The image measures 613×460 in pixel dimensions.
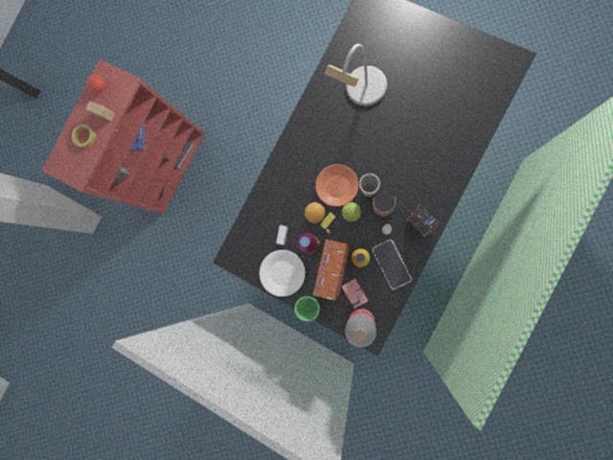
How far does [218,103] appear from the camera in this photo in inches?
102.77

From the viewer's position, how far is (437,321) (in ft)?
7.586

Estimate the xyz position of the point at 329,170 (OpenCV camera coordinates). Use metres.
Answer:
(0.083, -0.211, 1.495)

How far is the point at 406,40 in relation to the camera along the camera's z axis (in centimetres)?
151.5

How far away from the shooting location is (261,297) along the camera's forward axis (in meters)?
2.461

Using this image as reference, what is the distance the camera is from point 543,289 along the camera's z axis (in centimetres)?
122.4

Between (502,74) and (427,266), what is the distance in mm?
1155

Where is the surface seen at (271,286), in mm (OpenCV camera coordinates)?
(-123, 197, 1491)

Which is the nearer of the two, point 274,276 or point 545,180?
point 274,276

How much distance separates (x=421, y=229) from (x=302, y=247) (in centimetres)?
38.9

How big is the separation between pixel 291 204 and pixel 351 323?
508 millimetres

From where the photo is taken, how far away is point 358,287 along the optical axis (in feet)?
4.784

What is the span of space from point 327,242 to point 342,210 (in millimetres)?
211

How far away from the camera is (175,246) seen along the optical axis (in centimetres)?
256.4

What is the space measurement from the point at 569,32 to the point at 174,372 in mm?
2632

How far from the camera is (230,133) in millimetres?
2581

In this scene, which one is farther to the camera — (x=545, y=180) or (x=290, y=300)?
(x=545, y=180)

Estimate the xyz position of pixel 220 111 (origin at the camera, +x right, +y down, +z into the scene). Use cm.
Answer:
(-52.5, -72.5, 260.3)

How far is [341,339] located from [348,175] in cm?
119.6

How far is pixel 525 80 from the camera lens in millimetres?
2363
